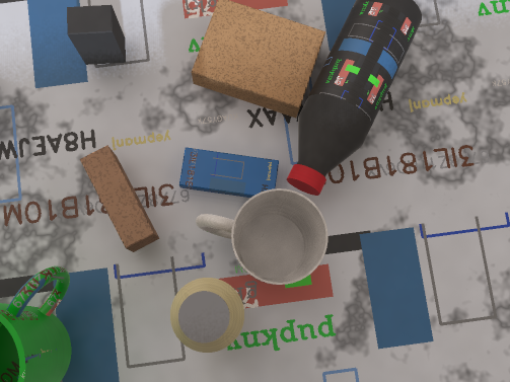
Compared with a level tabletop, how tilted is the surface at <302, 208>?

86 deg

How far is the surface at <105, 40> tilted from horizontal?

90 deg

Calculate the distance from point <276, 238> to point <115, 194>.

14.1 centimetres

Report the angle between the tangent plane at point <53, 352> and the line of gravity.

3 deg

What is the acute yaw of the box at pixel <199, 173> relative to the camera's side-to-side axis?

8 deg

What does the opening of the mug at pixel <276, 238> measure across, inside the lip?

6.7 centimetres

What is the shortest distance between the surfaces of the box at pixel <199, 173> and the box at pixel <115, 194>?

3.6 centimetres

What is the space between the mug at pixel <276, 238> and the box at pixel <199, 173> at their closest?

1.0 centimetres

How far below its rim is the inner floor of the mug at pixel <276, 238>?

7.5 centimetres

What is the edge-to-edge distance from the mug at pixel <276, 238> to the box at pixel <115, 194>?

3.5 centimetres

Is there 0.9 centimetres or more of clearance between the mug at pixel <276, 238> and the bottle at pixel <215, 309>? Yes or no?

yes

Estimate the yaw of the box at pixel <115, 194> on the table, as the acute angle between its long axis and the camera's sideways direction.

61 deg

